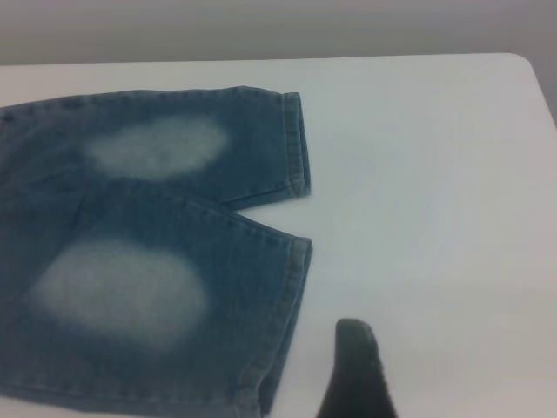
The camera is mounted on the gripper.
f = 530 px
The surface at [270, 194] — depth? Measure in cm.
It's about 58.3 centimetres away.
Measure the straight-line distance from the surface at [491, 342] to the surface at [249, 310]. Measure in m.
They're about 0.212 metres apart.
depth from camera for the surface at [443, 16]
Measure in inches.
Its depth is about 29.8 inches.
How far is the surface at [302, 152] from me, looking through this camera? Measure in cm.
I'd say 62.2 centimetres.
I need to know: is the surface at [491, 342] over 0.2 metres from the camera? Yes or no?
Yes.
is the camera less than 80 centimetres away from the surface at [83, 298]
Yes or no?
Yes.
